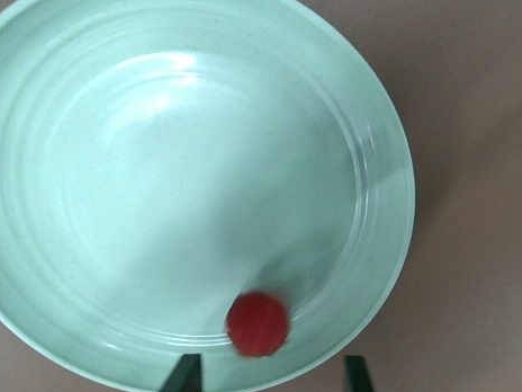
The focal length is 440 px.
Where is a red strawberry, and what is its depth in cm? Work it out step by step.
Position in the image: (257, 320)
Edge pixels: (257, 291), (257, 356)
Span in pixels = 356 − 291 = 65 px
Actual span ≈ 3.1 cm
Depth = focal length × actual span / span in pixels = 440 × 3.1 / 65 = 21.0 cm
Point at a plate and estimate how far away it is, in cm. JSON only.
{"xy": [167, 144], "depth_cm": 19.3}
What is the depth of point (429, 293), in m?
0.237
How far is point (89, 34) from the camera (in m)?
0.170
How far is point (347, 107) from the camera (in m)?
0.184
